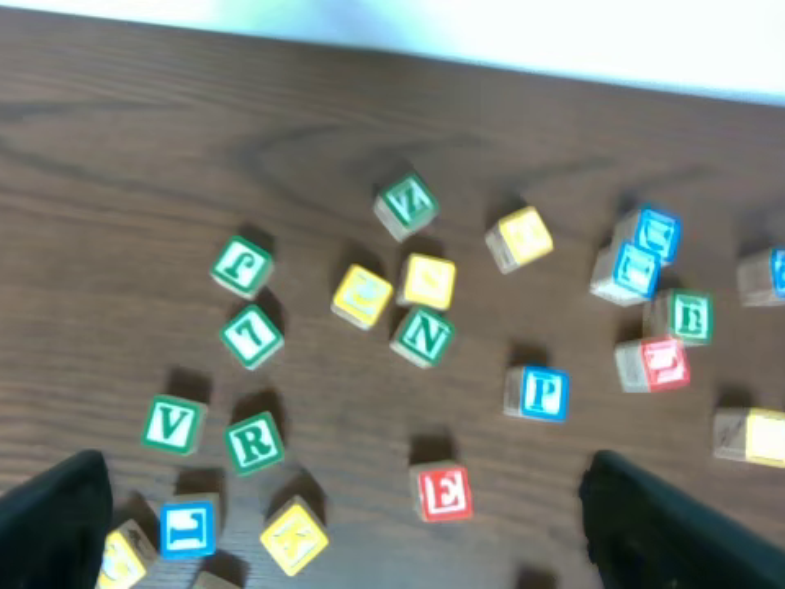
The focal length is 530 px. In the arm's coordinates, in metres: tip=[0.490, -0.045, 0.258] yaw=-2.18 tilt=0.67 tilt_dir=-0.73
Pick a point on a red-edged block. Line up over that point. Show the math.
Red-edged block: at (440, 480)
Spot straight below the gripper: (299, 427)
Gap right in the picture ≈ 0.087 m
Gap up in the picture ≈ -0.031 m
Picture right, in the arm's axes = (cos(yaw), sin(yaw)) = (cos(-2.18), sin(-2.18)) = (-0.572, -0.820)
Picture up, in the arm's axes = (-sin(yaw), cos(yaw)) = (0.820, -0.572)
Move = gap right × picture right + gap up × picture up = 0.087 × (-0.572, -0.820) + (-0.031) × (0.820, -0.572) = (-0.075, -0.054) m
Goal = tip + move = (0.490, -0.045) + (-0.075, -0.054) = (0.415, -0.099) m
Length of the move = √((-0.075)² + (-0.054)²) = 0.092 m
Lined up to begin with (within 0.02 m)? 0.092 ≥ 0.02, so no
